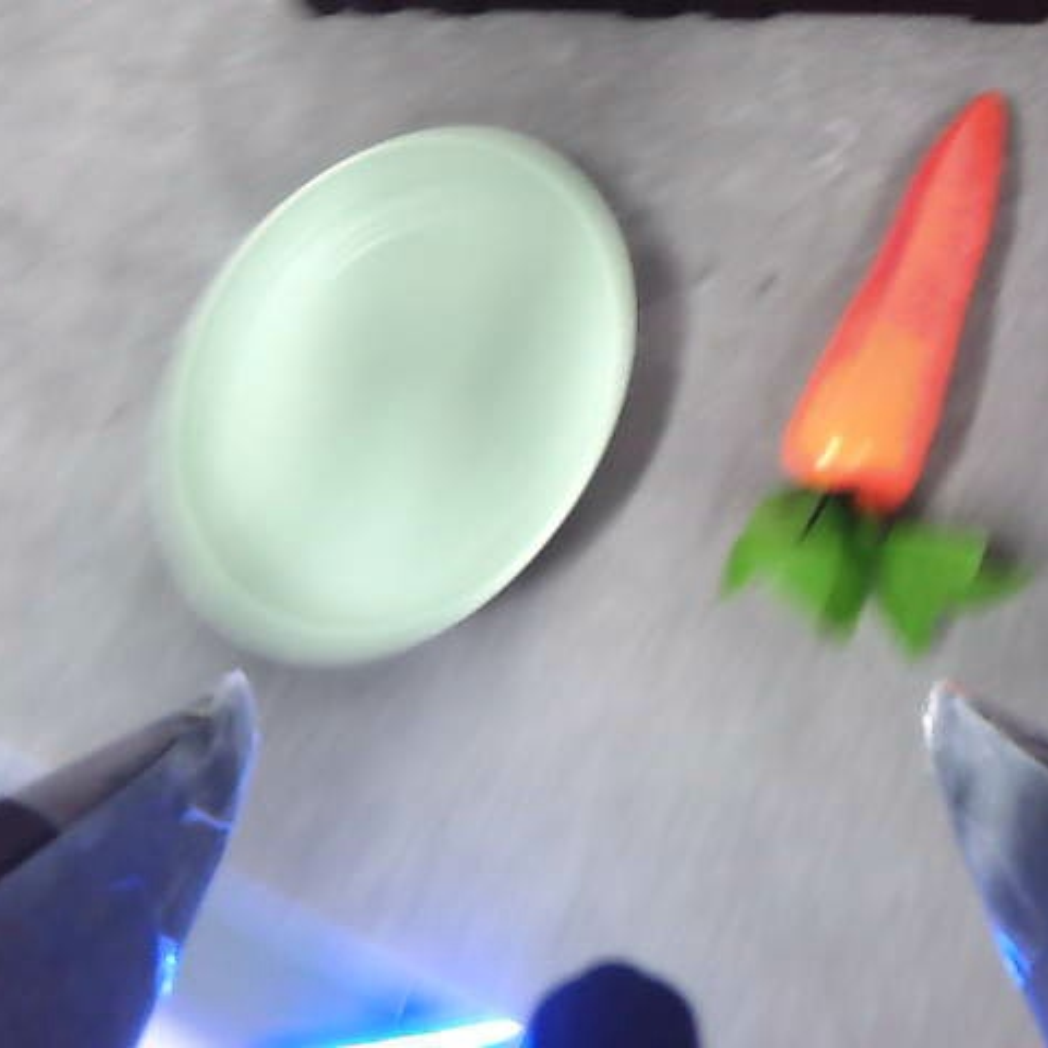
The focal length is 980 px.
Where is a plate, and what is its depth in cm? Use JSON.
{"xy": [398, 372], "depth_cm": 39.4}
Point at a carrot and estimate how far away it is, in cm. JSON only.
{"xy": [859, 435], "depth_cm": 27.7}
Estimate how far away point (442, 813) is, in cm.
33.7
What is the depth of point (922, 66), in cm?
34.1
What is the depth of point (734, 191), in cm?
35.6
